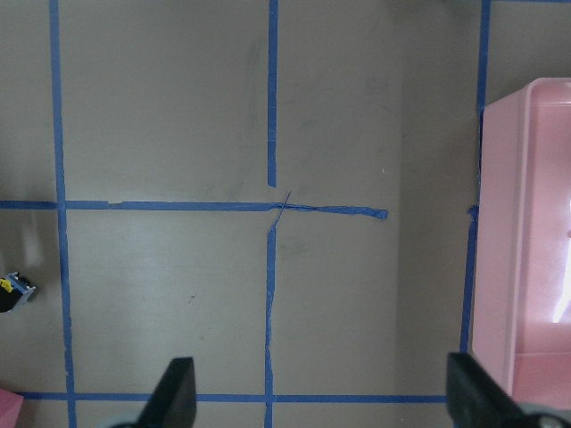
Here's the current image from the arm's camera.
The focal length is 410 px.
### I'd like the distance from the camera to the spot at x=552, y=84. Answer in a sentence.
It's roughly 0.383 m from the lens.

### How far is the spot at x=552, y=84 from the spot at x=167, y=310? Answer in a sentence.
It's about 0.469 m.

### Guess how far the spot at x=129, y=108 is from the lens. Tell me briefly.
Roughly 0.464 m from the viewpoint.

